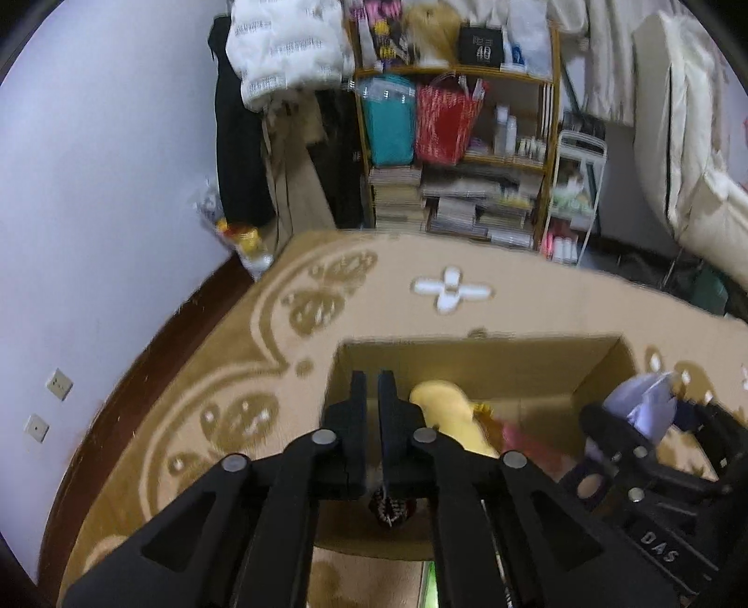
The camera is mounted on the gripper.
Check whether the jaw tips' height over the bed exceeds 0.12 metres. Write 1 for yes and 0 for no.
1
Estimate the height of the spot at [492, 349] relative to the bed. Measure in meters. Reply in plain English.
Its height is 0.103 metres.
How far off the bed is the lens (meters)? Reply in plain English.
It's 0.276 metres up.
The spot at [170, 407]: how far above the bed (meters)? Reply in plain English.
It's 0.000 metres up.
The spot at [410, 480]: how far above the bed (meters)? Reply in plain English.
It's 0.198 metres up.
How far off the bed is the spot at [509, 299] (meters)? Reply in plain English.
It's 0.000 metres up.
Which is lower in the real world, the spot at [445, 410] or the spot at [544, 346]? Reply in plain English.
The spot at [445, 410] is lower.
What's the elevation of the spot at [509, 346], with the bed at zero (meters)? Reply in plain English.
It's 0.105 metres up.
